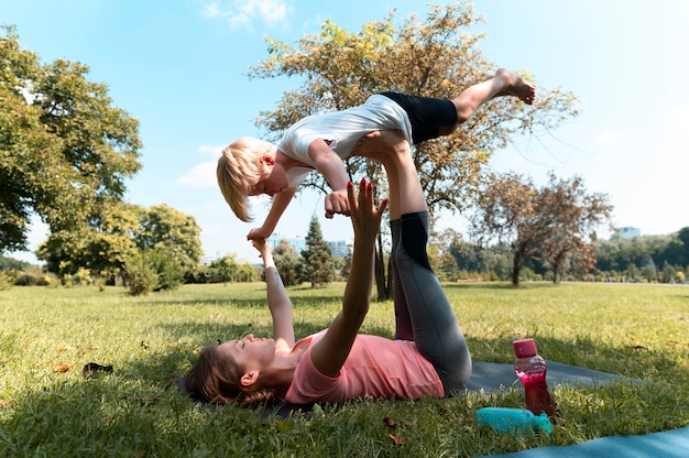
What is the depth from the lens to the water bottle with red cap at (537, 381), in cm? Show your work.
Edges: (531, 337), (553, 423)
Actual span across the view ≈ 37.0 cm
Span in the image = √((553 - 531)² + (423 - 337)²) = 89 px
Focal length ≈ 440 px
Distance from the camera = focal length · actual span / span in the image = 440 · 37.0 / 89 = 182.9 cm
